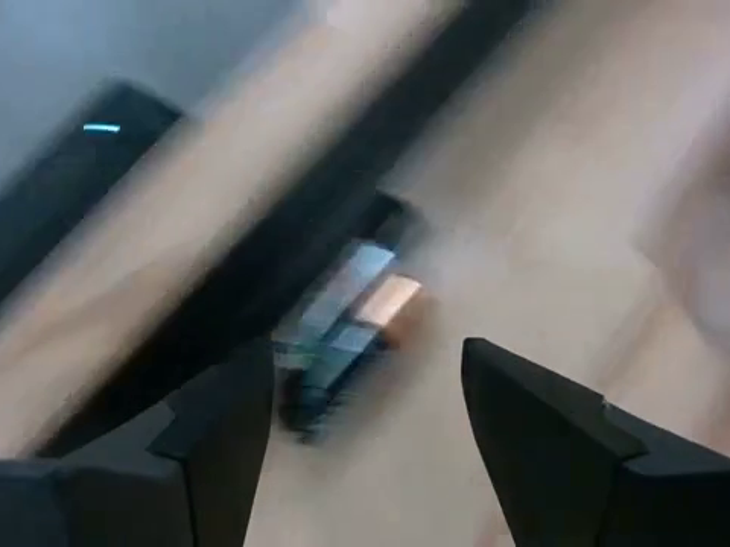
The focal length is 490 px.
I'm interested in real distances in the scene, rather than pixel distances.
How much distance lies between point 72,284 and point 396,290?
7.7cm

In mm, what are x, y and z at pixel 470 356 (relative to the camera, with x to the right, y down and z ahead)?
(22, 17, 103)

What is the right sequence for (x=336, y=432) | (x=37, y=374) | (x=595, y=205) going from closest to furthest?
(x=37, y=374), (x=336, y=432), (x=595, y=205)

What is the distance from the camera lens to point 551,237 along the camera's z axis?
5.85 inches

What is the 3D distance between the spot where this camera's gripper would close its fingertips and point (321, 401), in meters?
0.022

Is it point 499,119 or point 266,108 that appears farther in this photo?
point 499,119

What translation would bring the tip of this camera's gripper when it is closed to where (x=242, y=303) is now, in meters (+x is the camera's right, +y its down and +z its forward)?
(-0.031, -0.013, 0.004)

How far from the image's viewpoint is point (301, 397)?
4.78 inches

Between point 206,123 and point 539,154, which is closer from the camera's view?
point 206,123

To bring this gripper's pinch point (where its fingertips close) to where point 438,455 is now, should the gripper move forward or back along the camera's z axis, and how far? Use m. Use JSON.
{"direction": "forward", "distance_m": 0.030}

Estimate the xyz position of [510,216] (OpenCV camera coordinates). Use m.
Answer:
(0.041, -0.016, 0.145)

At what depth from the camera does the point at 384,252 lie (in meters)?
0.121

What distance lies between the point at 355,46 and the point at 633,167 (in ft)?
0.309

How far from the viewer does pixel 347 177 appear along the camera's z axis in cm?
11.9

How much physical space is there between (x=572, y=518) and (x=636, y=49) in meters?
0.145

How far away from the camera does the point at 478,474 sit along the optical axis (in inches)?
5.60

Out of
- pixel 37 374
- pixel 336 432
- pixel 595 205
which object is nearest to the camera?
pixel 37 374

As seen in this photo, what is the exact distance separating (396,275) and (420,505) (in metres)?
0.066

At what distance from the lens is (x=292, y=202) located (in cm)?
11.5

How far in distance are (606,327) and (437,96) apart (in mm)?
86

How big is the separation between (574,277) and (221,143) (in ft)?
0.351

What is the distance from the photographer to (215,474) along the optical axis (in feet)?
0.214

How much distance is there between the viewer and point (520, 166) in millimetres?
146

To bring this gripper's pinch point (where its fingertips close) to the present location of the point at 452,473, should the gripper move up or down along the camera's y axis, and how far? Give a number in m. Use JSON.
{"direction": "down", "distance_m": 0.036}

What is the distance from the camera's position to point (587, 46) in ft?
0.498

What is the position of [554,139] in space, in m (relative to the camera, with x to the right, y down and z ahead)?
(0.055, -0.040, 0.149)

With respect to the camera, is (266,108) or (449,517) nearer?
(266,108)
